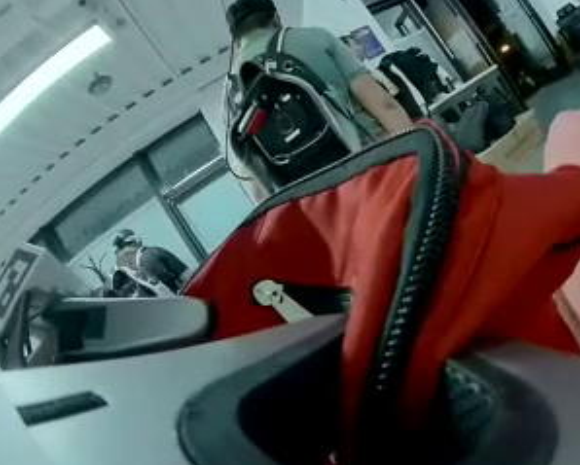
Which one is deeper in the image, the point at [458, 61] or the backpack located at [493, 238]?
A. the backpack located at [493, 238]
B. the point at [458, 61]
B. the point at [458, 61]
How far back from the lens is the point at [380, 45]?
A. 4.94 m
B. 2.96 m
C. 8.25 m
B. 2.96 m
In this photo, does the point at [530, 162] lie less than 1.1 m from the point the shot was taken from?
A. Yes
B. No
B. No
